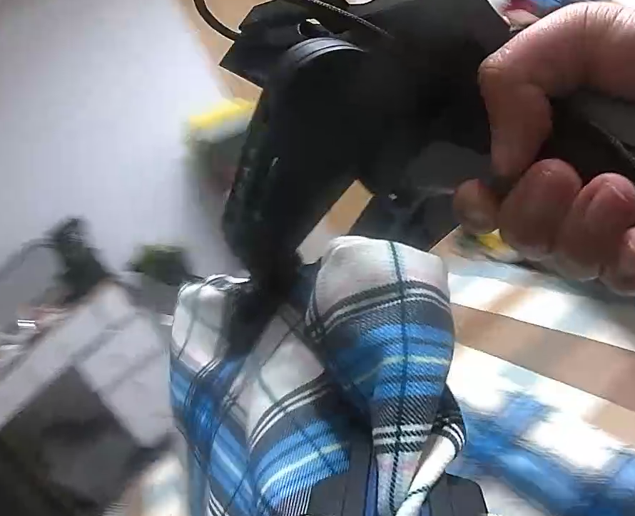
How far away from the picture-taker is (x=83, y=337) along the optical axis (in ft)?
5.132

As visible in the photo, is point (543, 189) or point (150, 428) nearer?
point (543, 189)

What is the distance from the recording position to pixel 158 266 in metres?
1.893

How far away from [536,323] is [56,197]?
2.130 meters

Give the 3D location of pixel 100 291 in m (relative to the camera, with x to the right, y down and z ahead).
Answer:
(-0.907, 0.104, 1.680)

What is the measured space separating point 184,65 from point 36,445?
1.907 meters

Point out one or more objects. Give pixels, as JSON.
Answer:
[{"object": "blue-and-white plaid shirt", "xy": [317, 388]}]

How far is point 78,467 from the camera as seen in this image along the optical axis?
1554 mm

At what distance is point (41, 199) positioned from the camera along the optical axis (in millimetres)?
1849

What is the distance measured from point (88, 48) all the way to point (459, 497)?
8.230 feet

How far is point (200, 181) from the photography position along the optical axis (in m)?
2.149

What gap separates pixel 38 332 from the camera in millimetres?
1581

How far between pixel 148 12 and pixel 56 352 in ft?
5.673

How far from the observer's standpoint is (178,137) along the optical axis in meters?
2.112

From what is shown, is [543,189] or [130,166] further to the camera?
[130,166]

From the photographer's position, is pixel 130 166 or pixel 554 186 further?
pixel 130 166

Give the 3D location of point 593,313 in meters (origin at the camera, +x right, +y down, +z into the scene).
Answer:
(0.283, 0.051, 0.392)

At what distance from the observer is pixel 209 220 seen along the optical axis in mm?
2161
